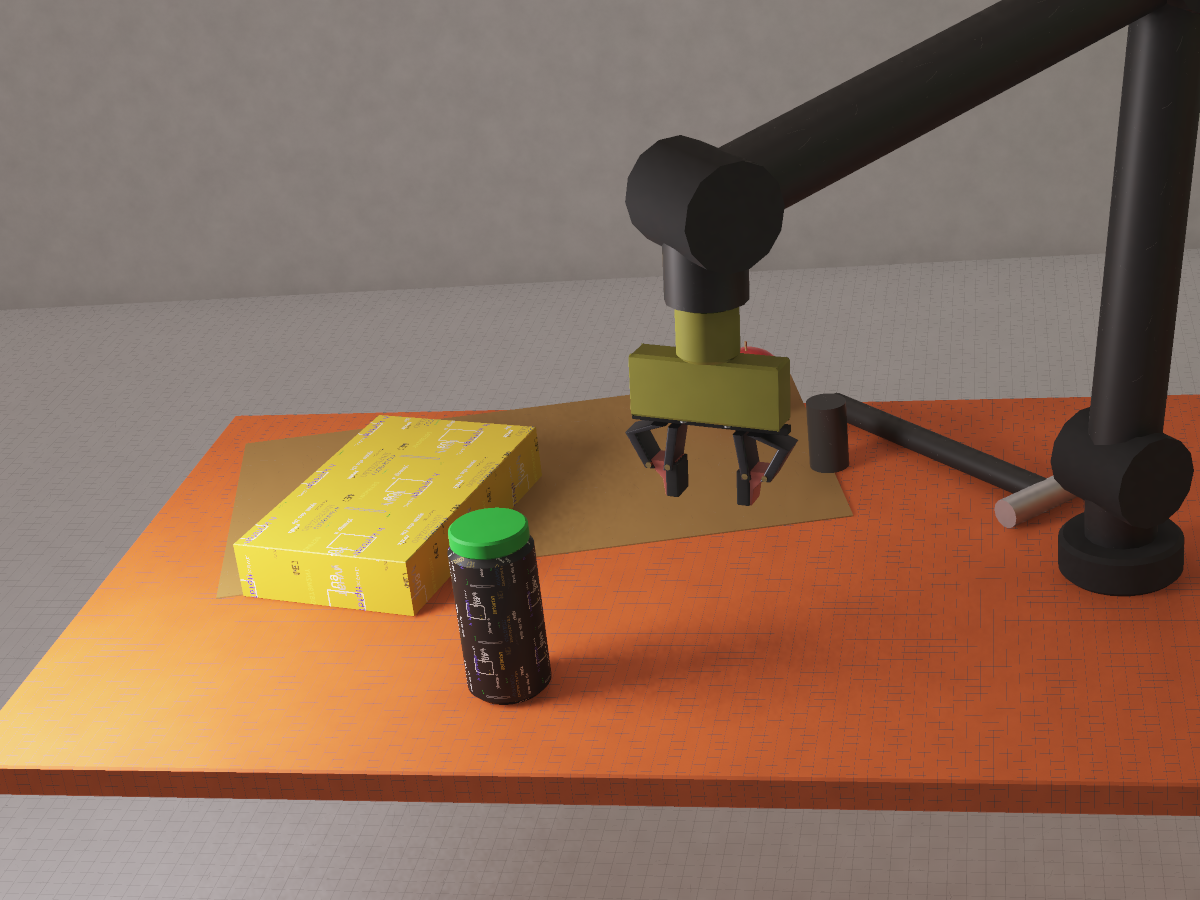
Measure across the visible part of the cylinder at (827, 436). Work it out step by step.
Real span ≈ 7.5 cm
Opposite edges: (825, 394), (829, 472)
Span in the image = √((829 − 825)² + (472 − 394)²) = 78 px
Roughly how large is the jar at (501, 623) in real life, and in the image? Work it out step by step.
Real span ≈ 15.8 cm
Opposite edges: (485, 509), (513, 703)
Span in the image = √((513 − 485)² + (703 − 509)²) = 196 px
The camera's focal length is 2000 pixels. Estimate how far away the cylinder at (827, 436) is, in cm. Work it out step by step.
Distance = focal length × real span ÷ span in the image = 2000 × 7.5 ÷ 78 = 192.3 cm
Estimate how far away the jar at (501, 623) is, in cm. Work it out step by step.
Distance = focal length × real span ÷ span in the image = 2000 × 15.8 ÷ 196 = 161.2 cm
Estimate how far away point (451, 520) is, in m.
1.808
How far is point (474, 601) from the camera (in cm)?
156.7
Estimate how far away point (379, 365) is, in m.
4.066
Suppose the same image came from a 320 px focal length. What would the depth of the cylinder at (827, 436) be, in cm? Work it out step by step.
Distance = focal length × real span ÷ span in the image = 320 × 7.5 ÷ 78 = 30.8 cm
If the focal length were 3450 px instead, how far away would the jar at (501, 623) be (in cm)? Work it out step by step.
Distance = focal length × real span ÷ span in the image = 3450 × 15.8 ÷ 196 = 278.1 cm
